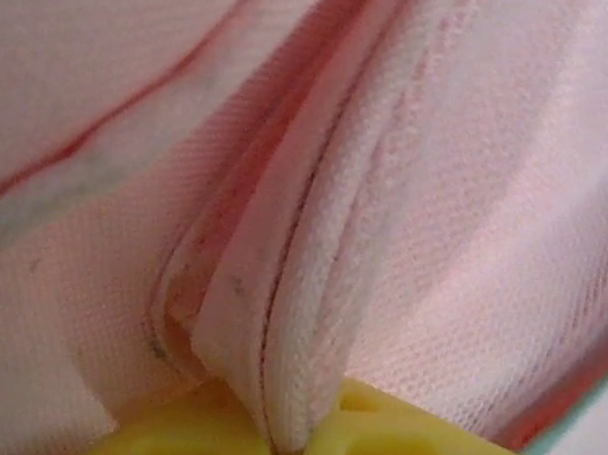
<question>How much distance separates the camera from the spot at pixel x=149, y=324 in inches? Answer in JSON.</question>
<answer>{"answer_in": 3.4}</answer>
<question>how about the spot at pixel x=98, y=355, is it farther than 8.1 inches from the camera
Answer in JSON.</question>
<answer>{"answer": false}</answer>
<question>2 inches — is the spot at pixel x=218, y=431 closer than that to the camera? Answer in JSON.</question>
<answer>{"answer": false}</answer>
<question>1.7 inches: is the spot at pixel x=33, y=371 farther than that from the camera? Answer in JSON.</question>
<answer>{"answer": true}</answer>
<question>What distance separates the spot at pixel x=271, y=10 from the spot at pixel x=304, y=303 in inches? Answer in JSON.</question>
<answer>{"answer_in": 1.3}</answer>
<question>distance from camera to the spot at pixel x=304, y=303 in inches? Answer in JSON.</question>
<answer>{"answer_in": 2.9}</answer>
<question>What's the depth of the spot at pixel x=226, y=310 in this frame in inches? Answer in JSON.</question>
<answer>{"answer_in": 3.1}</answer>
